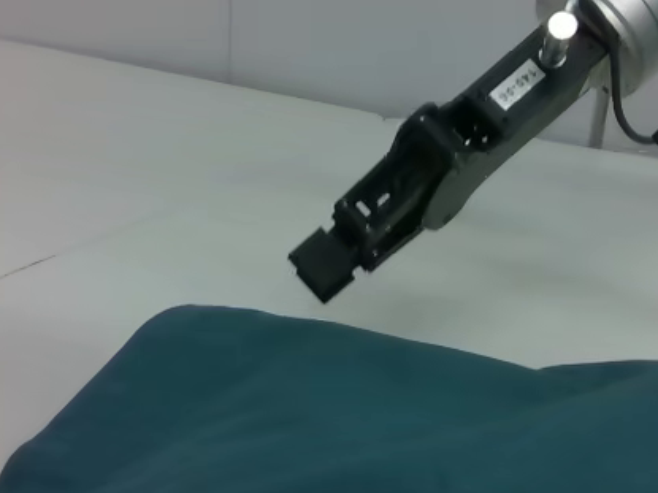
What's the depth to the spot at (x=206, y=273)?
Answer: 53.9 cm
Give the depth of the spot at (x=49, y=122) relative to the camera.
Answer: 81.7 cm
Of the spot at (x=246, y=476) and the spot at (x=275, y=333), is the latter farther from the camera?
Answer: Yes
